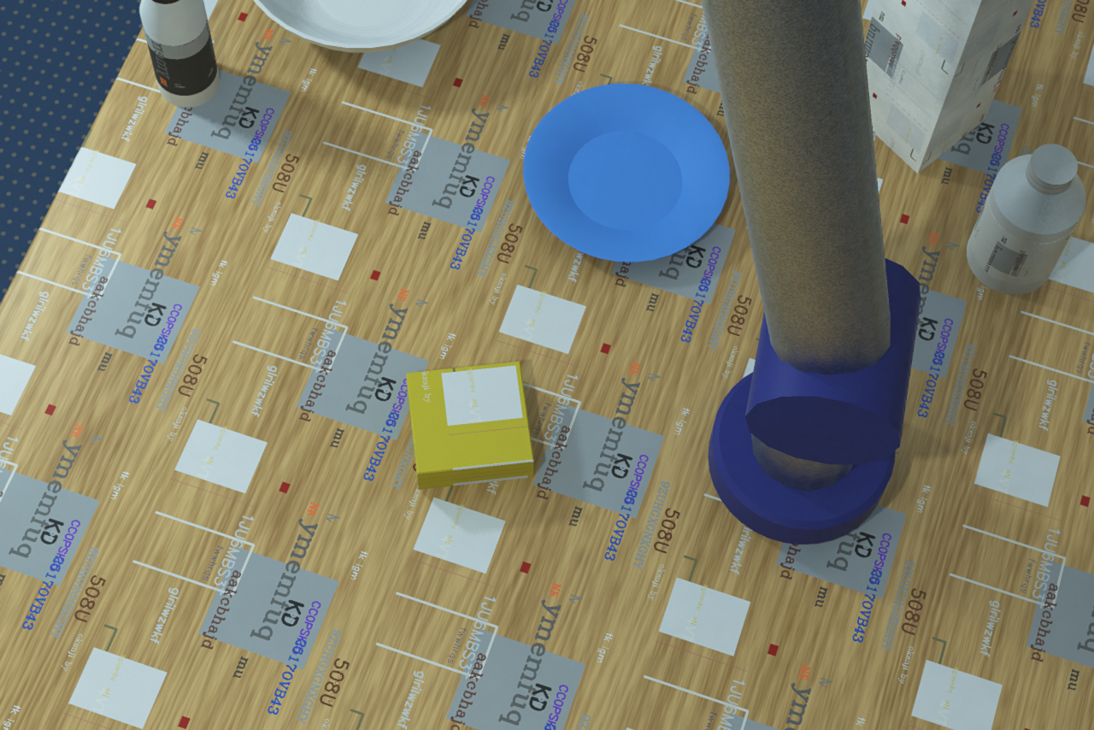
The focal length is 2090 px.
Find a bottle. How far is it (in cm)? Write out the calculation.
Location: (1026, 220)
Edge pixels: (987, 197), (1068, 238)
Size in the image = √((1068 − 987)² + (238 − 197)²) = 91 px
Real size ≈ 5.8 cm
Depth = focal length × real size / size in the image = 2090 × 5.8 / 91 = 133.2 cm
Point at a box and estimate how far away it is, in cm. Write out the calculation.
Location: (469, 425)
Edge pixels: (464, 366), (476, 482)
Size in the image = √((476 − 464)² + (482 − 366)²) = 117 px
Real size ≈ 7.6 cm
Depth = focal length × real size / size in the image = 2090 × 7.6 / 117 = 135.8 cm
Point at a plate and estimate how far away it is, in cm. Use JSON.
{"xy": [626, 173], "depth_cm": 144.4}
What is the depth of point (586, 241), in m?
1.409
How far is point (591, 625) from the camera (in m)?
1.307
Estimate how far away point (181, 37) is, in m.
1.386
